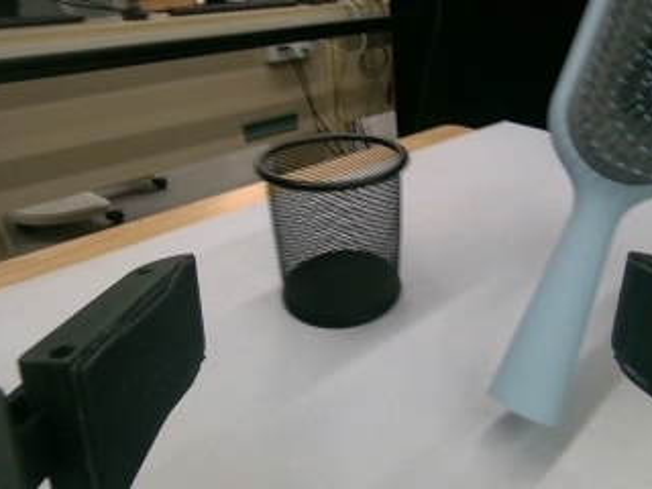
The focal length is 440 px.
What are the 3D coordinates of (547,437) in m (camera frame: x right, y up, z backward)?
(0.103, -0.089, -0.197)

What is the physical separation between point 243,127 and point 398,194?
1352 millimetres

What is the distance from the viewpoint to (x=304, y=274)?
26.8 centimetres

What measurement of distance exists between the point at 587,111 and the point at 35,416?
21.1 centimetres

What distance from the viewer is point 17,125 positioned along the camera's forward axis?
117.8cm

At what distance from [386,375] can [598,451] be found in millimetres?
105

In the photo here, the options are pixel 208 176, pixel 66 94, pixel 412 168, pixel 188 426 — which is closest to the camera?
pixel 188 426

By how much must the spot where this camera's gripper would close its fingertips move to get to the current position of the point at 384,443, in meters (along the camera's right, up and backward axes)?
(0.009, -0.085, -0.092)

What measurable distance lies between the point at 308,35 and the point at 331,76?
374 mm

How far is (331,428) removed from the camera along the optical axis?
0.21 m

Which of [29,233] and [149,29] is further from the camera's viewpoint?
[29,233]

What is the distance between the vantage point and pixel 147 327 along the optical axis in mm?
74

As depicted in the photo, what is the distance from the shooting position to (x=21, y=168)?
48.38 inches

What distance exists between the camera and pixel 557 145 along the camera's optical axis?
196mm

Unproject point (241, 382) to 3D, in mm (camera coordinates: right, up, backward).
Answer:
(-46, -76, -247)

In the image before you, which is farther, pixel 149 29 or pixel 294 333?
pixel 149 29

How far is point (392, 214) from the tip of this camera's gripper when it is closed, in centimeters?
15.0

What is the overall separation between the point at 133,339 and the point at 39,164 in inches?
55.53

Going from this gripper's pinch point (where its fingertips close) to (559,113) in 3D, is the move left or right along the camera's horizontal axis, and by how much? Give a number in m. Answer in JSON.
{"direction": "right", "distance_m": 0.088}

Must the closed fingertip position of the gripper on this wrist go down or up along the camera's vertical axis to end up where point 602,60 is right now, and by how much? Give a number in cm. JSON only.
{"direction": "up", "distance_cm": 8.7}

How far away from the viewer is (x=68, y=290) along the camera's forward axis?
343 mm

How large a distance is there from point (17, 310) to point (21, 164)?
110.3 cm

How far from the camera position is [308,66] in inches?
59.90

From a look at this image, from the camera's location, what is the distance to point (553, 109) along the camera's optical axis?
0.648 ft

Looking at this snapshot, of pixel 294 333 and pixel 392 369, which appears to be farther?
pixel 294 333

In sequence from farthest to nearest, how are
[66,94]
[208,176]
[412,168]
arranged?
[208,176] > [66,94] > [412,168]

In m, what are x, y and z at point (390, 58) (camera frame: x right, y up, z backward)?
(0.249, 0.718, -1.684)
